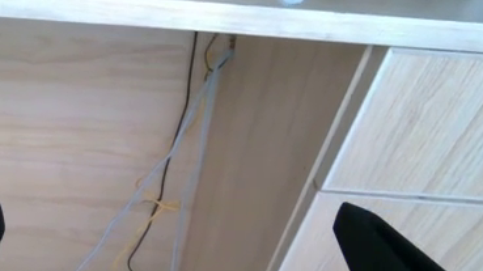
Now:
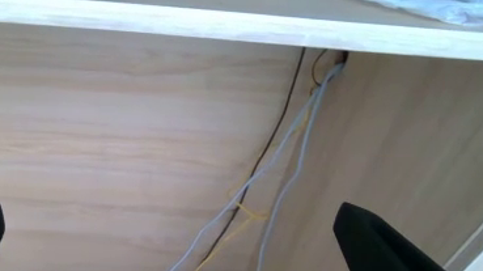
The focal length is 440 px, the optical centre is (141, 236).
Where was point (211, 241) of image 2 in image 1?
[138, 233]
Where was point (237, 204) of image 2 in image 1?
[156, 195]
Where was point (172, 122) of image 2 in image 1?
[76, 111]
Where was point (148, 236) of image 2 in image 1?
[75, 228]
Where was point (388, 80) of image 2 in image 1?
[255, 63]
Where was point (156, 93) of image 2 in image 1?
[55, 81]
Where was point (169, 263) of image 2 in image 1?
[101, 256]
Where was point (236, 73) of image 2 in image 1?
[132, 60]
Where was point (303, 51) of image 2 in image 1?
[195, 36]
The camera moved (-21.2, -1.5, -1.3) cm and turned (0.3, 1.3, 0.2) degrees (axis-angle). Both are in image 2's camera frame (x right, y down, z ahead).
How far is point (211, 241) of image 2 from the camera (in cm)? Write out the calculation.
Same point in image 1: (138, 233)
Lens distortion: small
With the camera's turn undone = (138, 233) rotated by (-0.3, -1.3, -0.2) degrees = (128, 235)
Disparity in x = 128 - 211 = -83 px
Pixels from centre = 128 - 141 = -13 px
Depth = (focal length * move right - pixels from centre * move ahead) / disparity = (440 * (-21.2) - (-13) * (-1.3)) / (-83) = (-9328 - 16.9) / (-83) = -9344.9 / (-83) = 112.6 cm
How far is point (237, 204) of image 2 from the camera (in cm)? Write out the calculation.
Same point in image 1: (156, 195)
Lens distortion: small
With the camera's turn undone = (156, 195) rotated by (-0.3, -1.3, -0.2) degrees = (146, 197)
Disparity in x = 146 - 237 = -91 px
Pixels from centre = 146 - 141 = 5 px
Depth = (focal length * move right - pixels from centre * move ahead) / disparity = (440 * (-21.2) - 5 * (-1.3)) / (-91) = (-9328 - (-6.5)) / (-91) = -9321.5 / (-91) = 102.4 cm
